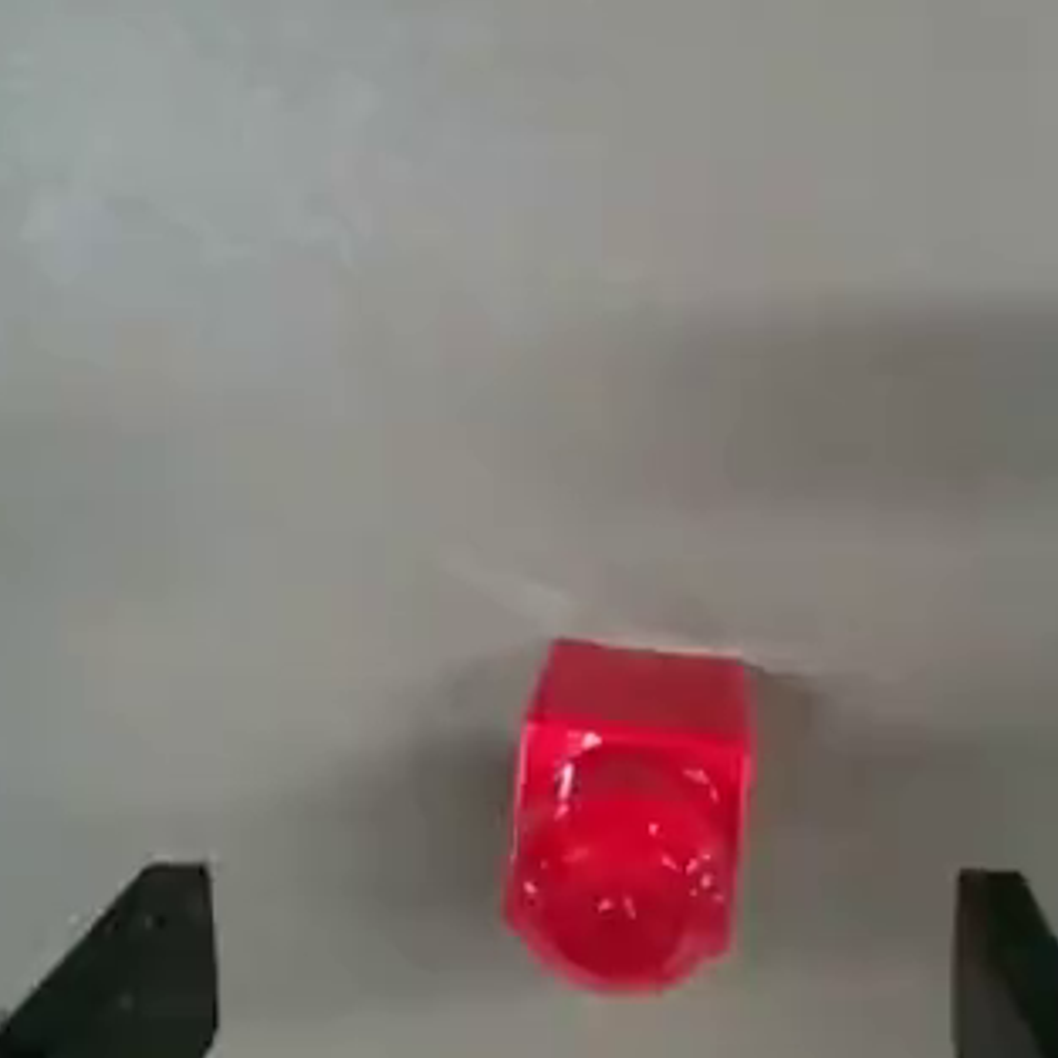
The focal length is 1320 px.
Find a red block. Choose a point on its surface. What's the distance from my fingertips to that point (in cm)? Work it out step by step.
Where the fingertips would meet: pixel (592, 893), depth ≈ 15.6 cm
Red block: pixel (633, 809), depth ≈ 16.3 cm
Ahead = object depth − fingertip depth = 16.3 − 15.6 = 0.7 cm
Right of the fingertips ≈ 0.5 cm
Down from the fingertips ≈ -0.8 cm
Distance = √(ahead² + right² + down²) = √(0.7² + 0.5² + (-0.8)²) = 1.2 cm
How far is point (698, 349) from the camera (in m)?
0.195
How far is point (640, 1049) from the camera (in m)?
0.213
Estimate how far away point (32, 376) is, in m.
0.198
